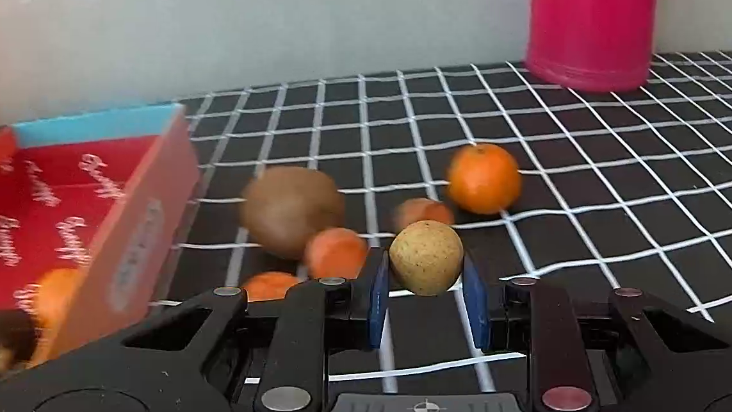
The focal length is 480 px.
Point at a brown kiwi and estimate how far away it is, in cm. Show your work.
Location: (290, 204)
Edges: (252, 238), (330, 177)
Apparent span = √((330 - 252)² + (238 - 177)²) = 99 px
Real span ≈ 5.1 cm
Depth = focal length · real span / apparent span = 480 · 5.1 / 99 = 24.7 cm
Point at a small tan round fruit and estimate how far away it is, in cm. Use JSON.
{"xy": [425, 253], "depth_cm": 12.5}
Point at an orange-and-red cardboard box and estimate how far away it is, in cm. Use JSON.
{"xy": [94, 193], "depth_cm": 29.0}
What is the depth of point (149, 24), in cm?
44.7
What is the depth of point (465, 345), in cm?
19.6
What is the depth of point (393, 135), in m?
0.367
